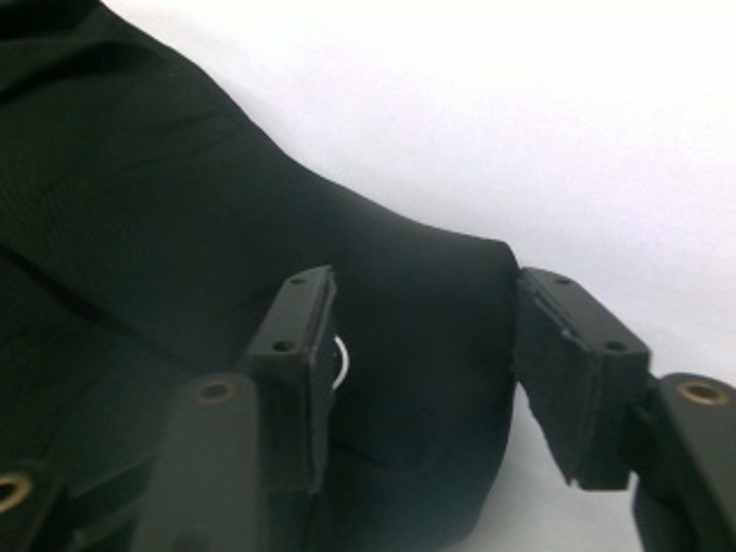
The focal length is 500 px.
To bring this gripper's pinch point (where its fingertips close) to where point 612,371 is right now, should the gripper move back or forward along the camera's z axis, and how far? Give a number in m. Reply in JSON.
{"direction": "back", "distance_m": 0.045}

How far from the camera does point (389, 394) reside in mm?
111

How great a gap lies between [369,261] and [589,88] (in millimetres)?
140

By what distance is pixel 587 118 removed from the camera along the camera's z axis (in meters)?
0.202

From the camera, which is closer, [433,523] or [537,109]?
[433,523]

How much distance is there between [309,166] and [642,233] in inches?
4.82

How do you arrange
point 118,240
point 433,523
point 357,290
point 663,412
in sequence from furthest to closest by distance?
point 118,240, point 357,290, point 433,523, point 663,412

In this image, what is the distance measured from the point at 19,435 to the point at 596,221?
0.180 meters

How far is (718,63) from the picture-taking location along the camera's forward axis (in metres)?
0.217

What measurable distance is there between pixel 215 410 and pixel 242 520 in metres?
0.019

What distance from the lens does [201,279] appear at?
0.518ft

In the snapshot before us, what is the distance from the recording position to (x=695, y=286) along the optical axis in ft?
0.501

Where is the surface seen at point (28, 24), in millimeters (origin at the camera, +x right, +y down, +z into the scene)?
(-165, -122, 245)

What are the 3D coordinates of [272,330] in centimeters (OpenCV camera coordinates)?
(-1.5, 0.8, 7.8)

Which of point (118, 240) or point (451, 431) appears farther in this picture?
point (118, 240)

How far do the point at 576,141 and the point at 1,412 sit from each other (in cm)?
20.7

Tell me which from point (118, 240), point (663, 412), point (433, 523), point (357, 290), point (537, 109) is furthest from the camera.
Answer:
point (537, 109)

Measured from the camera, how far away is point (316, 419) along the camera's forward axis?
7.4cm

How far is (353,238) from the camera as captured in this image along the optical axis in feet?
0.505

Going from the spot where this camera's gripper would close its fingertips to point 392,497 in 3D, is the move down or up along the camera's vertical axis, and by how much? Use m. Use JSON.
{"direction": "down", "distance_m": 0.036}

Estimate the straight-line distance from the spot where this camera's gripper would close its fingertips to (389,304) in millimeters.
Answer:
20

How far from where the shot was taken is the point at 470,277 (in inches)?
5.01

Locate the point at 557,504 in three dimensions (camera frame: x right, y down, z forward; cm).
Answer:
(4.6, 5.6, 12.1)

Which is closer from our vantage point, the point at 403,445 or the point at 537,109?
the point at 403,445

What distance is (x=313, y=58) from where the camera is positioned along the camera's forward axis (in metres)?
0.239

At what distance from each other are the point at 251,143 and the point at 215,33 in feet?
0.354

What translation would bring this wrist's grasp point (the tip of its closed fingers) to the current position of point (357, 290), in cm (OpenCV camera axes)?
(-1.5, -0.2, 2.6)
